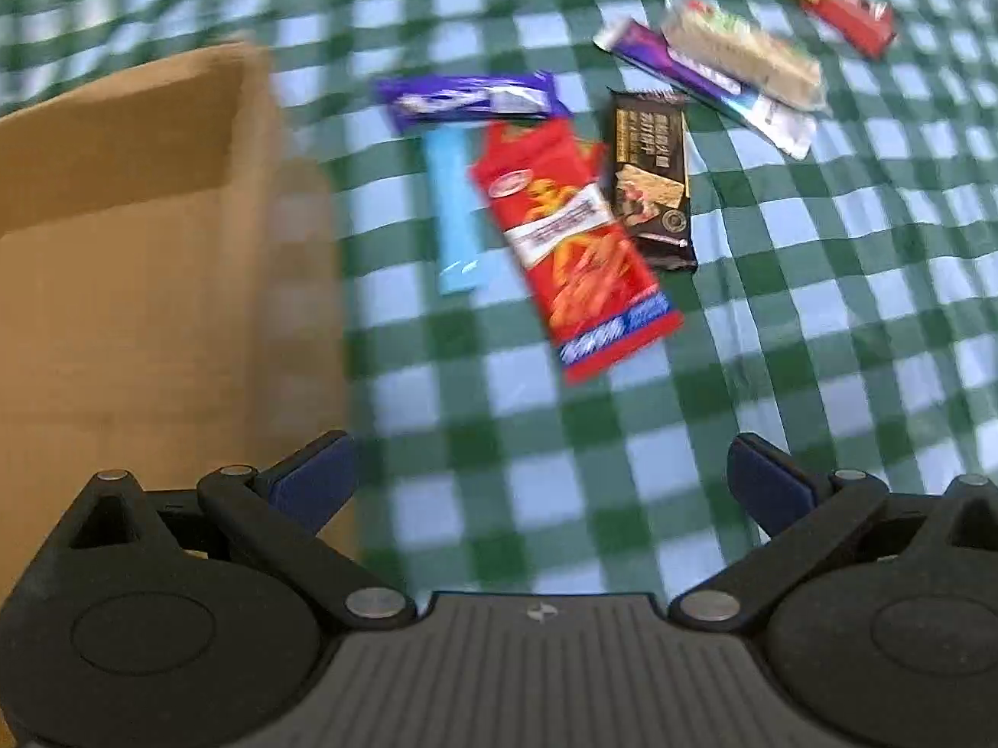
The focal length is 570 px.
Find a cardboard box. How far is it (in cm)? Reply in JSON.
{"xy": [147, 300], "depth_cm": 26.3}
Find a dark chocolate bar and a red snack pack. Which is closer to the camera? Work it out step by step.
Dark chocolate bar: pixel (648, 121), depth ≈ 33.0 cm
Red snack pack: pixel (602, 304), depth ≈ 29.4 cm
Compare the depths: 29.4 < 33.0
Closer to the camera: red snack pack
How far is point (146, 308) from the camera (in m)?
0.26
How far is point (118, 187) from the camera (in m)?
0.26
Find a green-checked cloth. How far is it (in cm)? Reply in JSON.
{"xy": [861, 321], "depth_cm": 30.4}
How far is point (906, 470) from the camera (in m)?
0.27
